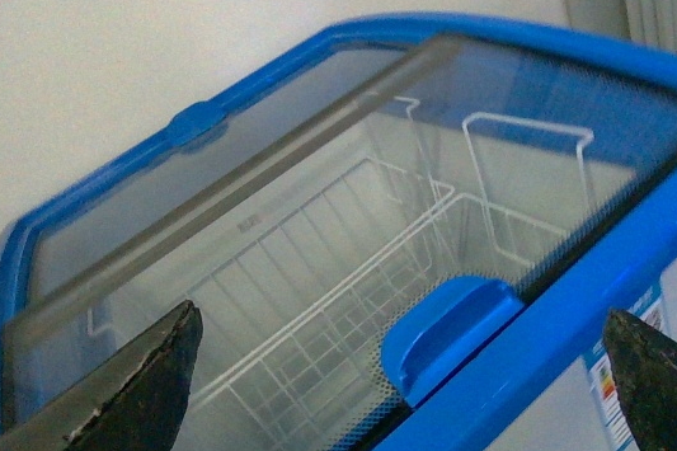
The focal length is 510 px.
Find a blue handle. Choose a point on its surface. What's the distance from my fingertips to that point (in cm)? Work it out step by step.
Where the fingertips would meet: pixel (400, 323), depth ~ 10.2 cm
Blue handle: pixel (451, 329), depth ~ 25.2 cm
Ahead = object depth - fingertip depth = 25.2 - 10.2 = 15.0 cm
Right of the fingertips ~ 3.8 cm
Down from the fingertips ~ 3.5 cm
Distance = sqrt(ahead**2 + right**2 + down**2) = sqrt(15.0**2 + 3.8**2 + 3.5**2) = 15.9 cm
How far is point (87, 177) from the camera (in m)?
0.63
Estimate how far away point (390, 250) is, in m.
0.60
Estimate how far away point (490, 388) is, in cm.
23.3
